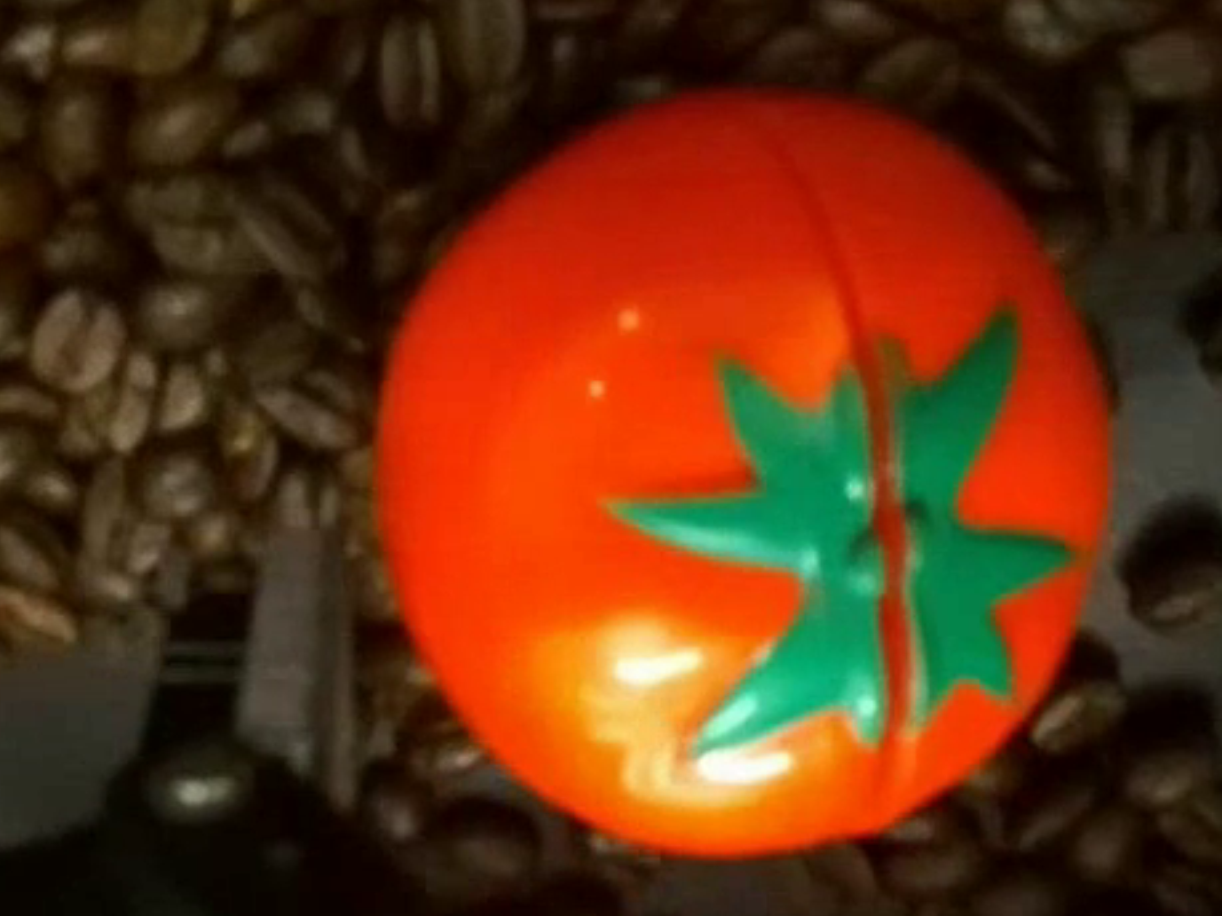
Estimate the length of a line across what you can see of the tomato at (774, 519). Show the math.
Actual span ~ 5.6 cm
Edge pixels: (533, 168), (957, 784)
Span in the image = sqrt((957 - 533)**2 + (784 - 168)**2) = 748 px
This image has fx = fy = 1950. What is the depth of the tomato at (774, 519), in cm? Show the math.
Distance from the camera = focal length * actual span / span in the image = 1950 * 5.6 / 748 = 14.6 cm
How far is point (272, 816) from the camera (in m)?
0.121
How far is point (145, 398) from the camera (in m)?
0.180
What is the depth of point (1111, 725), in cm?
18.2
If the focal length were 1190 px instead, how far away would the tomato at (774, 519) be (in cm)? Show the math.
Distance from the camera = focal length * actual span / span in the image = 1190 * 5.6 / 748 = 8.9 cm
